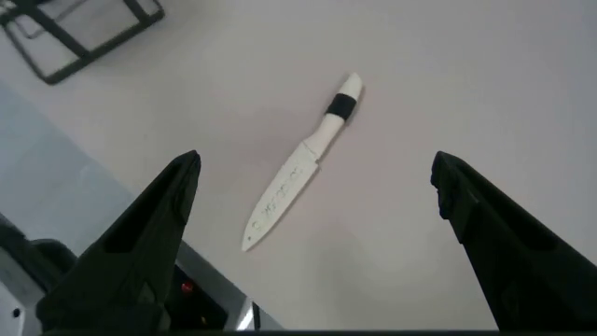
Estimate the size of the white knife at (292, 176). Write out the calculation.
Actual span ~ 18.9 cm
Edges: (241, 245), (361, 84)
Apparent span = sqrt((361 - 241)**2 + (245 - 84)**2) = 201 px
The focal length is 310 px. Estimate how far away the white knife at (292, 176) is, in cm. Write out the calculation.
Distance = focal length * actual span / apparent span = 310 * 18.9 / 201 = 29.1 cm
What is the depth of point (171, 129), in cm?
30.2
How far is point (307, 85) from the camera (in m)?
0.307
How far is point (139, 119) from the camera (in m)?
0.307
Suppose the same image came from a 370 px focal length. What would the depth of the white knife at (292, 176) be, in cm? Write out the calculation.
Distance = focal length * actual span / apparent span = 370 * 18.9 / 201 = 34.8 cm
